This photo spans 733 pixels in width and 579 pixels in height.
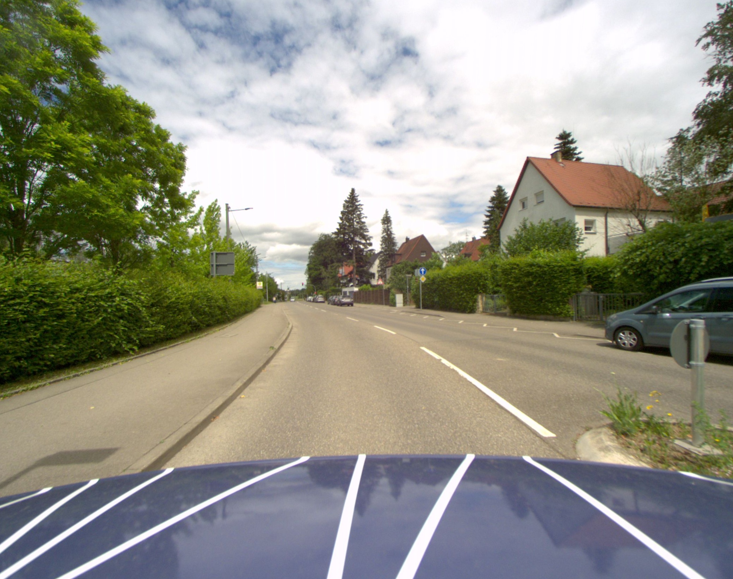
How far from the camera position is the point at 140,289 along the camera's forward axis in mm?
8516

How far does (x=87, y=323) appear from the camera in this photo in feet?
21.6

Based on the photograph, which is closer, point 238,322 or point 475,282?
point 238,322

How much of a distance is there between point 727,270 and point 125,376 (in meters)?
15.0

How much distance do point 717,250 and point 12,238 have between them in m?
17.8

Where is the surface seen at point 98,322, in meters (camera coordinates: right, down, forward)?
(-5.69, 0.71, 6.75)

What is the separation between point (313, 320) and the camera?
20.2 meters

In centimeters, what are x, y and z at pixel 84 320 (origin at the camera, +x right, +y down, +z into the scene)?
(-580, 63, 651)

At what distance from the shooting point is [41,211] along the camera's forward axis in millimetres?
7560

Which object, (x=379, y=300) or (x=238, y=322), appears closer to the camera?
(x=238, y=322)

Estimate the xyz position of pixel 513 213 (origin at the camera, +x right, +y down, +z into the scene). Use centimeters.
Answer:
(1247, -644, 2743)

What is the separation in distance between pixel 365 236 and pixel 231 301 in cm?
6021

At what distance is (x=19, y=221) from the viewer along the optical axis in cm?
775

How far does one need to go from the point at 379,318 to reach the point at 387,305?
55.7ft

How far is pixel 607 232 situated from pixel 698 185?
5057 millimetres

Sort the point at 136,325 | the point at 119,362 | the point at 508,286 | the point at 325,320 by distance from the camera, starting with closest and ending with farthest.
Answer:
the point at 119,362
the point at 136,325
the point at 508,286
the point at 325,320

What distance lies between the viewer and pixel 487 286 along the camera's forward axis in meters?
20.4

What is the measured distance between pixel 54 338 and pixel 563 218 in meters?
26.5

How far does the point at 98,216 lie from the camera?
288 inches

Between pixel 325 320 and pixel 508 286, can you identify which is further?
pixel 325 320

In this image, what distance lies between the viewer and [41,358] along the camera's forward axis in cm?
557

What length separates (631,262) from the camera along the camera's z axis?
1137 centimetres

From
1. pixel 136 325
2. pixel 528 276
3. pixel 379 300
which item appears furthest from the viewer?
pixel 379 300
